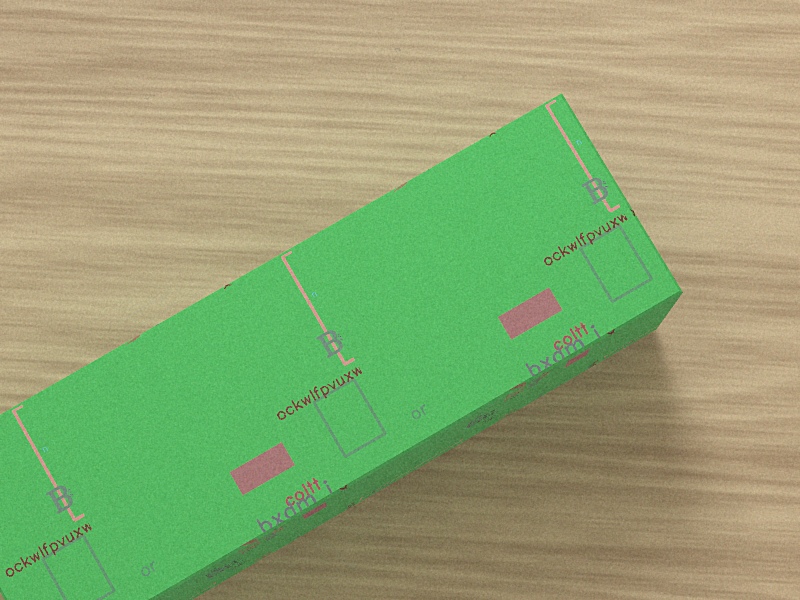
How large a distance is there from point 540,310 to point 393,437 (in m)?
0.052

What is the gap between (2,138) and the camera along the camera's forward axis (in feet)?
2.371

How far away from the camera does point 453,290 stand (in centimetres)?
64.0

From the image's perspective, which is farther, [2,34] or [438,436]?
[2,34]

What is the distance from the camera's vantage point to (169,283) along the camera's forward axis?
0.716 meters

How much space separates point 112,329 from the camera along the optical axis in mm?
714

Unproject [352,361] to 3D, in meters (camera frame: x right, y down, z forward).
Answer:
(-0.013, 0.016, 0.638)

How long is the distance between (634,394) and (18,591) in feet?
0.636

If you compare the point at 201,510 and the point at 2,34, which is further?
the point at 2,34

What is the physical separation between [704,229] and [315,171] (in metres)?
0.118

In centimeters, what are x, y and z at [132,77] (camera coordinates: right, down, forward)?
(-8.1, -6.7, 72.5)

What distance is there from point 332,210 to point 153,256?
5.5 centimetres

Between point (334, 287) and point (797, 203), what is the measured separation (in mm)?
159

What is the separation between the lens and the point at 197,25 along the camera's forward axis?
0.728 m

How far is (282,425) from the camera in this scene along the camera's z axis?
25.01 inches

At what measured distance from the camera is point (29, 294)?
2.348 ft

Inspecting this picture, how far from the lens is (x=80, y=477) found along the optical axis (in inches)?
24.95

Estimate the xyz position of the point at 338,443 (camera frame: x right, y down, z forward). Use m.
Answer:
(-0.016, 0.038, 0.634)

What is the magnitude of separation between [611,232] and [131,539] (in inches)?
5.96

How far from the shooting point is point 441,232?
643 millimetres
